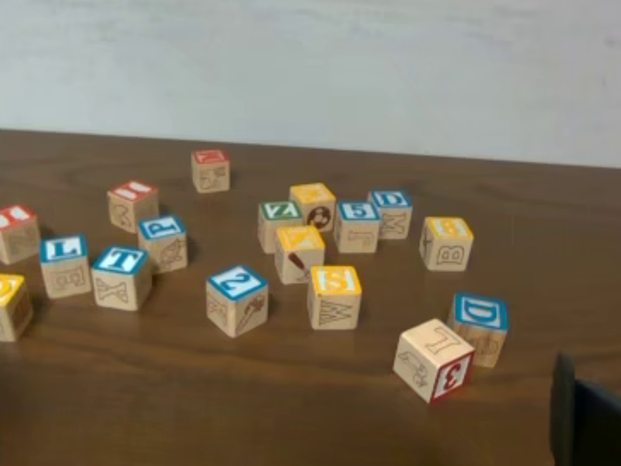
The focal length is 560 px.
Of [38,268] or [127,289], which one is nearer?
[127,289]

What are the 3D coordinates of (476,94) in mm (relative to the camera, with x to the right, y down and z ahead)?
(170, -142, 585)

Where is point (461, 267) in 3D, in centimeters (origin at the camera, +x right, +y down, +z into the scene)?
(11.3, 2.6, 42.6)

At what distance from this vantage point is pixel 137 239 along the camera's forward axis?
43.1cm

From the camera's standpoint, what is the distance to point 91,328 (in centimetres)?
34.3

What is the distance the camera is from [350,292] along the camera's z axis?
1.137 ft

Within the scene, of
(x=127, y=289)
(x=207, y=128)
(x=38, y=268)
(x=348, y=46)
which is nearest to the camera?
(x=127, y=289)

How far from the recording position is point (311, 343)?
13.60 inches

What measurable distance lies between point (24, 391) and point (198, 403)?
0.323 ft

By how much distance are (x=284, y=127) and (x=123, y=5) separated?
20.2 centimetres

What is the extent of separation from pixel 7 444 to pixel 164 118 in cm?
40.3

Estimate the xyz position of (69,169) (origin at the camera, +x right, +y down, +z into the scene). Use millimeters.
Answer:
(-238, -62, 528)

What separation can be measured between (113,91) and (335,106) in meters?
0.238

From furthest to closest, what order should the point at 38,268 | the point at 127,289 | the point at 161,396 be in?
the point at 38,268
the point at 127,289
the point at 161,396

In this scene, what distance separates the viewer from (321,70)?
1.874ft

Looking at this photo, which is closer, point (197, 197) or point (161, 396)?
point (161, 396)

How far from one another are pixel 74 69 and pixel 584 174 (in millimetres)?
543

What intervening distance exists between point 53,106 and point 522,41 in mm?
494

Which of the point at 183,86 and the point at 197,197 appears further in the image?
the point at 183,86

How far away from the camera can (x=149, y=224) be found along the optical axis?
394 millimetres

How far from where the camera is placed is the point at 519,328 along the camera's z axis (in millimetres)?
373

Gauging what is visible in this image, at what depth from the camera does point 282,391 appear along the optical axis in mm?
311

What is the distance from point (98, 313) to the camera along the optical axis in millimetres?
356
